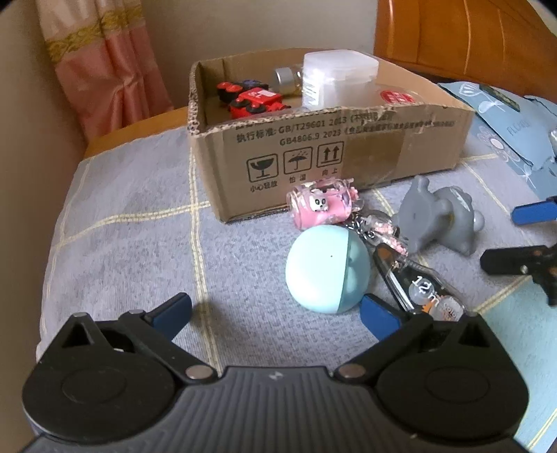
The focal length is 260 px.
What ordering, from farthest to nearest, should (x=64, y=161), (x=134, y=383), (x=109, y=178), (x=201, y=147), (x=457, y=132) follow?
(x=64, y=161), (x=109, y=178), (x=457, y=132), (x=201, y=147), (x=134, y=383)

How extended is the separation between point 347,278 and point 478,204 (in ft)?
0.60

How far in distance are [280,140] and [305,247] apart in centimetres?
6.7

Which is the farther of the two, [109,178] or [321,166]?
[109,178]

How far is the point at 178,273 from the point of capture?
0.552 ft

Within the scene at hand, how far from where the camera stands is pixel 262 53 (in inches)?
12.03

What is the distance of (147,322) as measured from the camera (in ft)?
0.28

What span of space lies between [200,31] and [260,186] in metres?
0.78

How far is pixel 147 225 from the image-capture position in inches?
7.59

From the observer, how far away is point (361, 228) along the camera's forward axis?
179 millimetres

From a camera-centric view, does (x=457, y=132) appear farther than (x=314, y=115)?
Yes

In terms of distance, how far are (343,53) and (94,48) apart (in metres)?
0.50

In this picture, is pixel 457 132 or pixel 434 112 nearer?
pixel 434 112

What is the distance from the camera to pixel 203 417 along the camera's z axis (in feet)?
0.14

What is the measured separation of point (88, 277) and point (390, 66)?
40.5cm

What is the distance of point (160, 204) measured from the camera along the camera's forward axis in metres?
0.21

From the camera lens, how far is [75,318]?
0.241 ft

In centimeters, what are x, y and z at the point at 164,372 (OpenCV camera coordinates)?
(-2.9, 3.6, 5.7)

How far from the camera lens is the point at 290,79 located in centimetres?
28.4

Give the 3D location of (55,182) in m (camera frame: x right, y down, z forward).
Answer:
(-0.480, -0.111, 0.404)

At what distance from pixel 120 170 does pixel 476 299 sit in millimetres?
354

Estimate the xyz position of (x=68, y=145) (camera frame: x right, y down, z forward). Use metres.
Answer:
(-0.497, -0.210, 0.445)

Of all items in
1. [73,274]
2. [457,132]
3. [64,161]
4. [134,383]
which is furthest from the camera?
[64,161]
